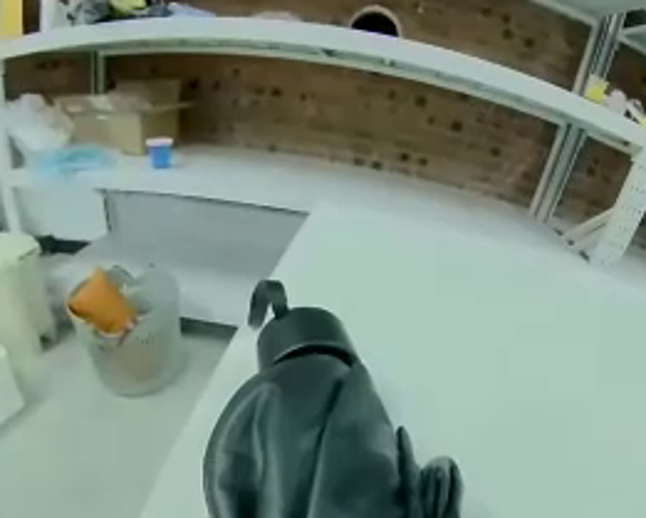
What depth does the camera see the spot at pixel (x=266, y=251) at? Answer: 166.7 centimeters
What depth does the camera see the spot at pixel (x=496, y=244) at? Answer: 41.7 centimeters
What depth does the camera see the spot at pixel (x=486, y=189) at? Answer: 158.0 centimeters
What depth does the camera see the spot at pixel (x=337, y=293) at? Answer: 26.5 centimeters
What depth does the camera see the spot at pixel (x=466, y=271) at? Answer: 33.2 centimeters
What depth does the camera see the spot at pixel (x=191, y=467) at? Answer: 12.5 centimeters
